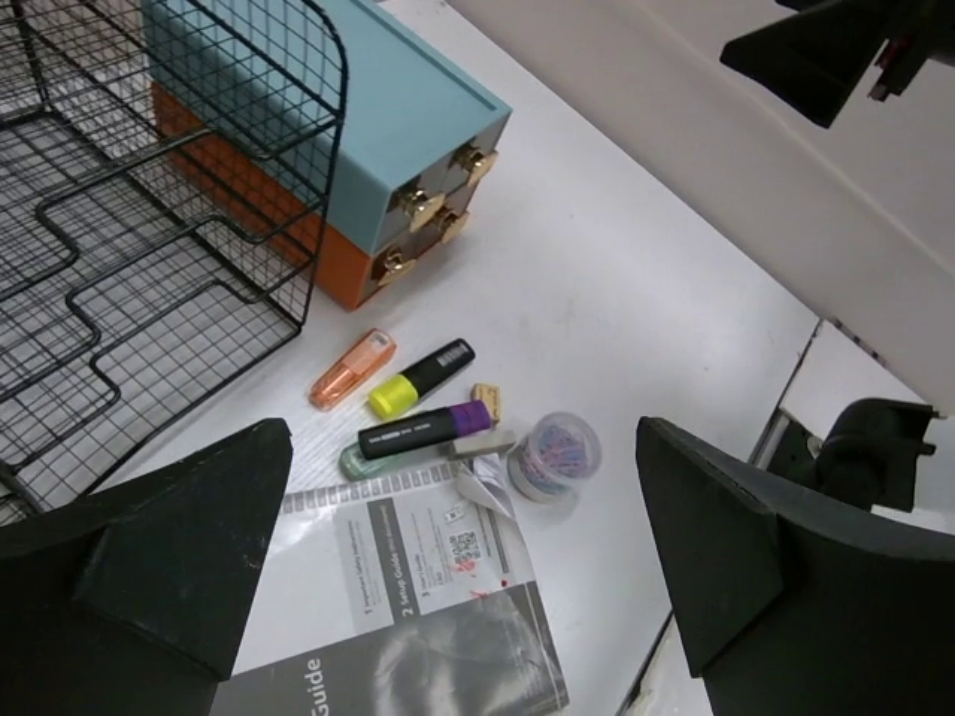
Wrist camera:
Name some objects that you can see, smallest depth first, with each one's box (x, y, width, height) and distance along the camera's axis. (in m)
- setup guide booklet: [212, 461, 357, 255]; 0.406 m
- blue box: [140, 0, 370, 255]; 0.431 m
- clear plastic container: [507, 412, 94, 91]; 0.450 m
- purple black marker: [358, 401, 134, 58]; 0.455 m
- yellow black highlighter: [369, 339, 107, 82]; 0.465 m
- orange box: [152, 84, 288, 226]; 0.472 m
- orange highlighter: [309, 328, 88, 82]; 0.481 m
- white eraser: [451, 430, 67, 29]; 0.485 m
- small wooden block: [472, 383, 29, 42]; 0.501 m
- black wire basket: [0, 0, 348, 525]; 0.511 m

